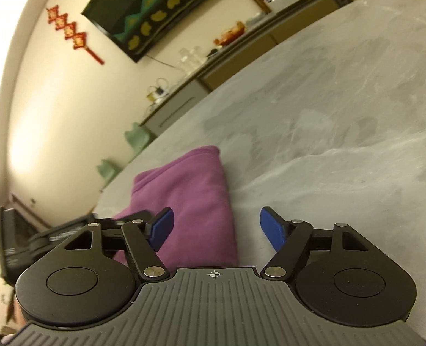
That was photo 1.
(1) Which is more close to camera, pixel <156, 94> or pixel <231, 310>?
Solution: pixel <231, 310>
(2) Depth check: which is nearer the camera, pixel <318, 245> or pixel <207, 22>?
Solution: pixel <318, 245>
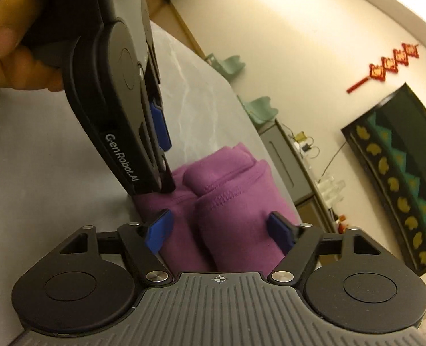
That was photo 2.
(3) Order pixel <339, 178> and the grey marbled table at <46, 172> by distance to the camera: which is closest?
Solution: grey marbled table at <46, 172>
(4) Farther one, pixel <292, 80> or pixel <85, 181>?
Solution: pixel <292, 80>
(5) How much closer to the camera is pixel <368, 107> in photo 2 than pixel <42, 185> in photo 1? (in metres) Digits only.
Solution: 1.16
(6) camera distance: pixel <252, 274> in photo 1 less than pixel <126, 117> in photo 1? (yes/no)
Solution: yes
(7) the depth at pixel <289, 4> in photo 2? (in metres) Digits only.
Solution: 1.84
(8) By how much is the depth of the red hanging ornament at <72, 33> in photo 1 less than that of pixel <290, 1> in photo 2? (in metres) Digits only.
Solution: 0.64
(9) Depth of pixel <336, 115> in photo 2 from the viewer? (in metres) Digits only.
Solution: 1.47
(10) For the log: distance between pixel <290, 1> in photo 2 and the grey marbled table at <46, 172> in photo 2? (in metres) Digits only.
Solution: 2.92
